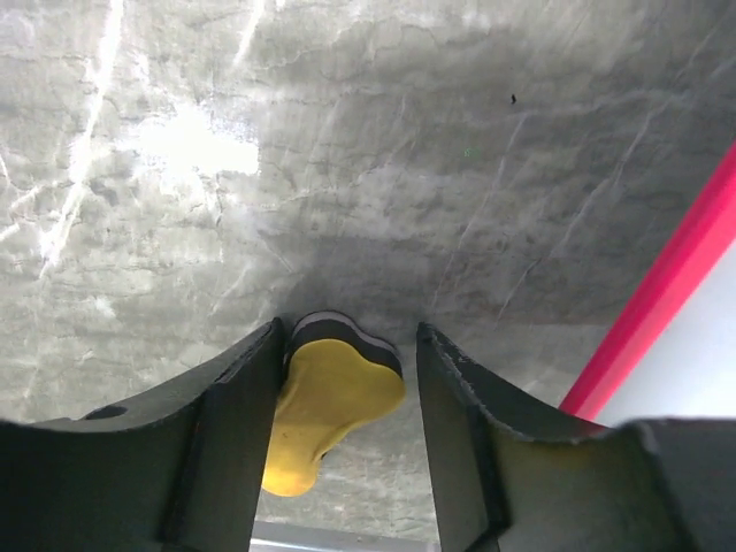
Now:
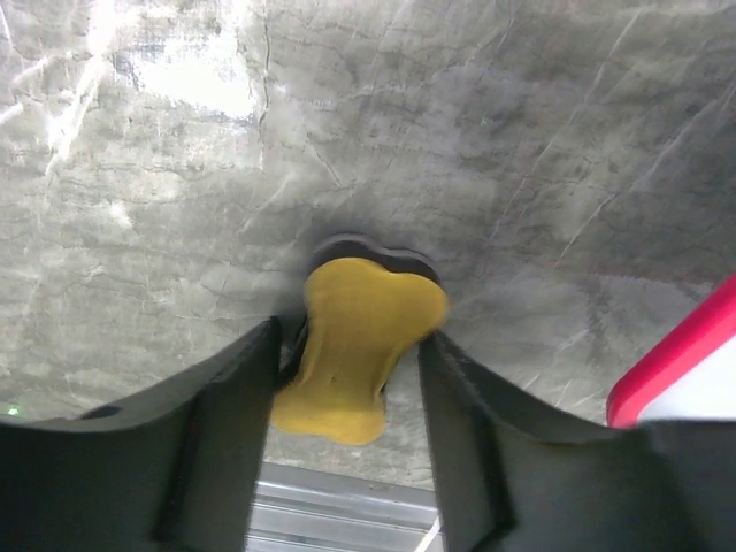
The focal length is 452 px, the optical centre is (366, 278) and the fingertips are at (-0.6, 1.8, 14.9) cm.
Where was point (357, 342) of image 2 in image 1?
[319, 408]
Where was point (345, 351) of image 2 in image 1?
[305, 414]
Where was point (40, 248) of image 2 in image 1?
[38, 340]
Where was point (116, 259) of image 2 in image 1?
[104, 344]
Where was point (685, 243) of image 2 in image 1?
[610, 298]
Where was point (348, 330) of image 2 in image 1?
[315, 397]
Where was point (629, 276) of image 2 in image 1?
[565, 330]
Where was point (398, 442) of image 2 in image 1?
[377, 494]
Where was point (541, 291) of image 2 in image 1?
[485, 349]
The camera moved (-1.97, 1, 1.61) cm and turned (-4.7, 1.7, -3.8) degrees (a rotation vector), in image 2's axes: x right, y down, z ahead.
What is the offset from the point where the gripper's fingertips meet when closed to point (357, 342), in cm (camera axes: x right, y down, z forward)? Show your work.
Same point in image 1: (319, 408)
Lens distortion: small
Without the rotation = (319, 408) rotated by (4.7, -1.7, 3.8) degrees = (299, 365)
Disparity in x = 299 − 357 = -58 px
Pixels from centre = 299 − 366 = -67 px
Depth = (focal length × move right − pixels from centre × move ahead) ÷ disparity = (452 × (-1.97) − (-67) × 1.61) ÷ (-58) = (-890.44 − (-107.87)) ÷ (-58) = -782.57 ÷ (-58) = 13.5 cm
Right of the camera = (x − centre x) × depth ÷ focal length = (357 − 366) × 13.5 ÷ 452 = -0.3 cm
Down from the camera = (y − centre y) × depth ÷ focal length = (342 − 278) × 13.5 ÷ 452 = 1.9 cm
Offset = (right, down, depth) − fingertips = (-0.3, 1.9, 13.5) − (-0.6, 1.8, 14.9) = (0.3, 0.1, -1.4) cm
Between the fingers? maybe
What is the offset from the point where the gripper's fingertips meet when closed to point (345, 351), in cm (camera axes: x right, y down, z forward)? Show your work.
Same point in image 1: (305, 414)
Lens distortion: small
Without the rotation = (305, 414) rotated by (4.7, -1.7, 3.8) degrees = (285, 370)
Disparity in x = 285 − 345 = -60 px
Pixels from centre = 285 − 366 = -81 px
Depth = (focal length × move right − pixels from centre × move ahead) ÷ disparity = (452 × (-1.97) − (-81) × 1.61) ÷ (-60) = (-890.44 − (-130.41)) ÷ (-60) = -760.03 ÷ (-60) = 12.7 cm
Right of the camera = (x − centre x) × depth ÷ focal length = (345 − 366) × 12.7 ÷ 452 = -0.6 cm
Down from the camera = (y − centre y) × depth ÷ focal length = (351 − 278) × 12.7 ÷ 452 = 2.1 cm
Offset = (right, down, depth) − fingertips = (-0.6, 2.1, 12.7) − (-0.6, 1.8, 14.9) = (0.0, 0.3, -2.2) cm
Between the fingers? maybe
